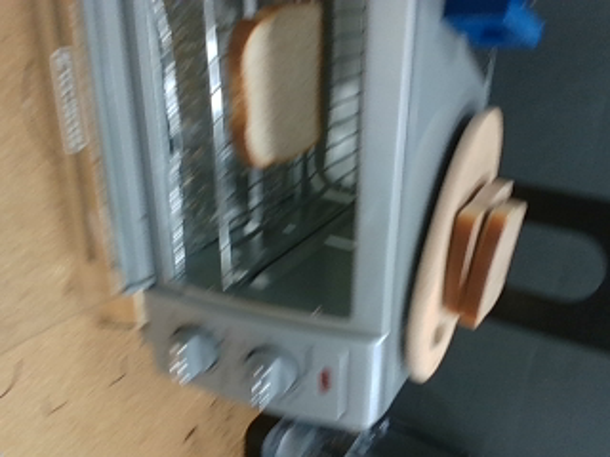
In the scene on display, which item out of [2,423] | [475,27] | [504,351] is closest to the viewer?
[475,27]

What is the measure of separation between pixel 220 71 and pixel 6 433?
0.319 meters

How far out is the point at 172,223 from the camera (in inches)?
16.18

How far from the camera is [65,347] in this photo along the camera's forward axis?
0.473 meters

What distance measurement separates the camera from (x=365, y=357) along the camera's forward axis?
38.4cm

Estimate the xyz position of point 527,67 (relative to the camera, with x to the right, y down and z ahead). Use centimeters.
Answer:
(21.2, -15.8, 58.6)

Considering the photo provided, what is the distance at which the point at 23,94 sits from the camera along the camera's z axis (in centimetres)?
38.7

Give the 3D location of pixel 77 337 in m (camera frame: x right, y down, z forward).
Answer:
(-0.194, 0.092, 0.482)

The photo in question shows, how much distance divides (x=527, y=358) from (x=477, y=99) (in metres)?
0.366

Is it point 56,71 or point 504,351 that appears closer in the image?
point 56,71

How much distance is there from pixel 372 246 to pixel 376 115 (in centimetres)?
8.2

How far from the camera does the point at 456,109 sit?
0.398 m

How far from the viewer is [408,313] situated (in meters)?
0.403

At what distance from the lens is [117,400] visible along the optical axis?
1.782 feet

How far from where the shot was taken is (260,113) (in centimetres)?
36.9

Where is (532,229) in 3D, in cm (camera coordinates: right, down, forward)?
(23.6, 0.4, 63.2)

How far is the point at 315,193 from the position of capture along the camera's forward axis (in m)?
0.581

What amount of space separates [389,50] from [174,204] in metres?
0.187

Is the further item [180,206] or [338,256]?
[338,256]

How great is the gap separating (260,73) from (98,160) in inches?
4.63

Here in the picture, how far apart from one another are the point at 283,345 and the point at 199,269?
0.304ft

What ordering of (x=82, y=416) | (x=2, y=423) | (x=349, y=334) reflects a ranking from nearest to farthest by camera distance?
(x=349, y=334) < (x=2, y=423) < (x=82, y=416)

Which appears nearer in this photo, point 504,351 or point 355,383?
point 355,383
